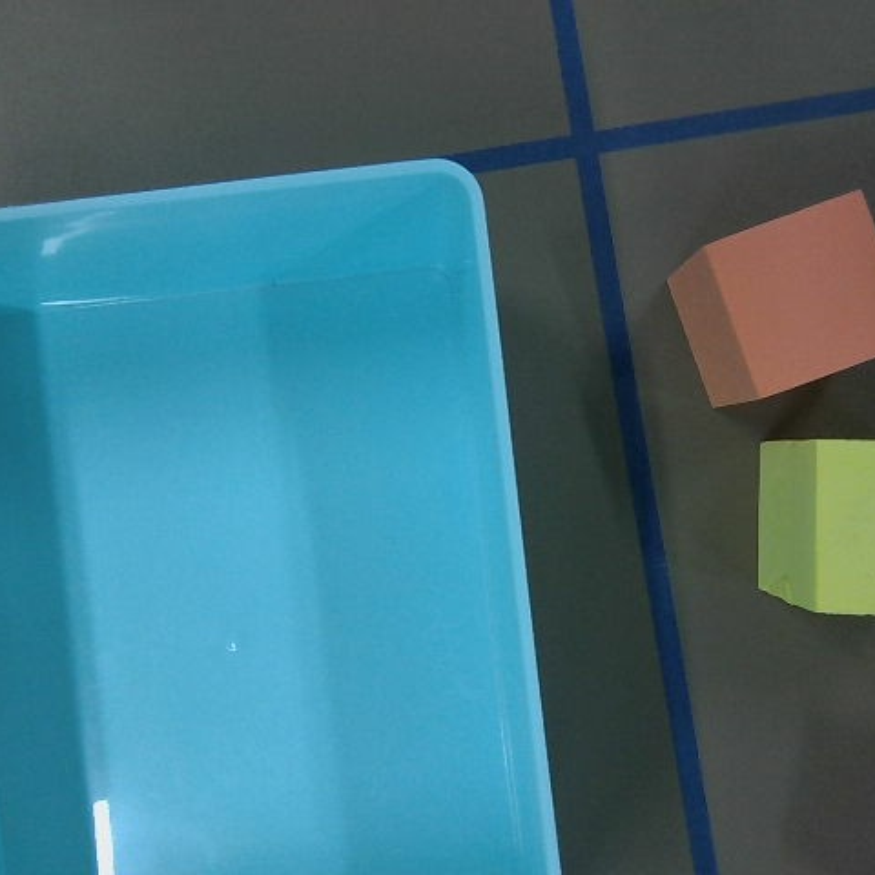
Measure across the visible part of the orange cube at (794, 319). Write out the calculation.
Physical size ≈ 6.1 cm
Edges: (760, 224), (816, 378)
Size in the image = √((816 - 760)² + (378 - 224)²) = 164 px
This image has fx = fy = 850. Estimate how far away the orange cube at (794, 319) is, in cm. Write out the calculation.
Depth = focal length × physical size / size in the image = 850 × 6.1 / 164 = 31.6 cm
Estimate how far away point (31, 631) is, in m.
0.365
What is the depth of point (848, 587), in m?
0.312
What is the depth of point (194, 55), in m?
0.370
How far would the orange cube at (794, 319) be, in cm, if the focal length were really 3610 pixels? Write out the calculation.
Depth = focal length × physical size / size in the image = 3610 × 6.1 / 164 = 134.3 cm
